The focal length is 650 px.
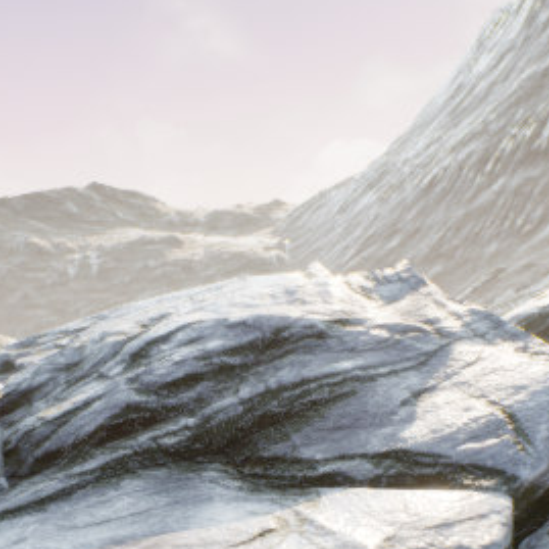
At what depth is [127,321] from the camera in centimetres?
1958

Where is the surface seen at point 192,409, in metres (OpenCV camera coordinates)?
(-1.83, 3.04, 14.11)

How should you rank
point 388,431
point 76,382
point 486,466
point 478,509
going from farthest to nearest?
1. point 76,382
2. point 388,431
3. point 486,466
4. point 478,509

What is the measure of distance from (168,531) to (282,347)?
20.9ft

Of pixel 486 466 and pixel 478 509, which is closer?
pixel 478 509

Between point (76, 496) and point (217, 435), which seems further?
point (217, 435)

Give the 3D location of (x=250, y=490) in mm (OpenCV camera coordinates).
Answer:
(-468, 4187, 12001)

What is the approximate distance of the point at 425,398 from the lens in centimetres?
1396

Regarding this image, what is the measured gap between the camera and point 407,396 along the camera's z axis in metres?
14.0

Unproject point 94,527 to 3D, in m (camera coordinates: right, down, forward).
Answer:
(-3.22, 4.54, 10.80)

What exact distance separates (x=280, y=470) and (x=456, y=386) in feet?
14.1

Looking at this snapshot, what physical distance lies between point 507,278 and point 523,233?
12.9m

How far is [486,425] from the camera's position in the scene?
41.6 ft

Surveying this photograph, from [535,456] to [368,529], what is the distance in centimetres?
361

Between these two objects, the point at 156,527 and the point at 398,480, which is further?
the point at 398,480

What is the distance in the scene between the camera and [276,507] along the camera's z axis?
36.3 feet

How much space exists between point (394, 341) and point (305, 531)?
6.91 metres

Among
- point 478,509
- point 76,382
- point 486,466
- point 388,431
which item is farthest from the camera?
point 76,382

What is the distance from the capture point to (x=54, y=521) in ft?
37.1

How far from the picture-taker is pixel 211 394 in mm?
14468

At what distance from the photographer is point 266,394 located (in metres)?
14.2

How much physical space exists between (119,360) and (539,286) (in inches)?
2173

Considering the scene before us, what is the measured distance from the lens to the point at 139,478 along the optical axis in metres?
12.5
